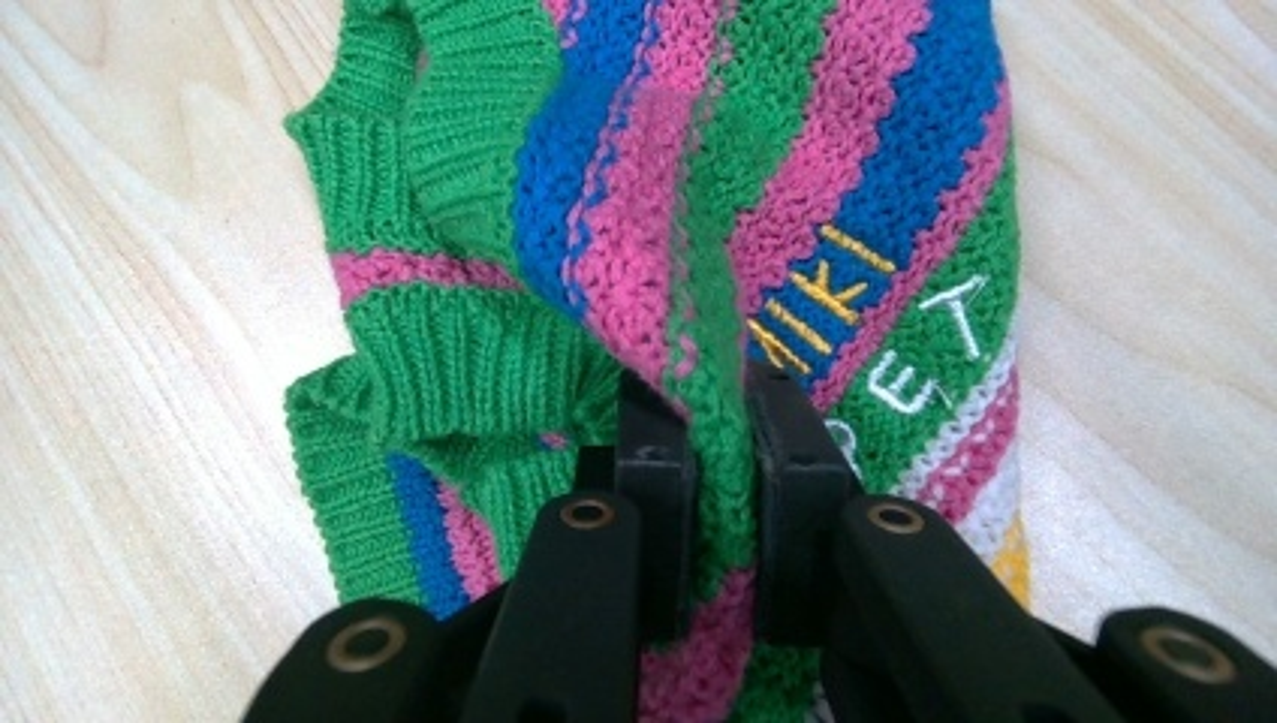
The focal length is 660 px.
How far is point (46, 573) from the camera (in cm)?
12.7
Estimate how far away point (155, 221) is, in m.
0.14
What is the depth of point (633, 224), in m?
0.09
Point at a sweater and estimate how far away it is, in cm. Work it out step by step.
Position in the image: (721, 194)
Edges: (329, 361), (1013, 361)
Size in pixels = 1013 - 329 = 684 px
Real size ~ 10.2 cm
Distance = focal length * real size / size in pixels = 660 * 10.2 / 684 = 9.8 cm
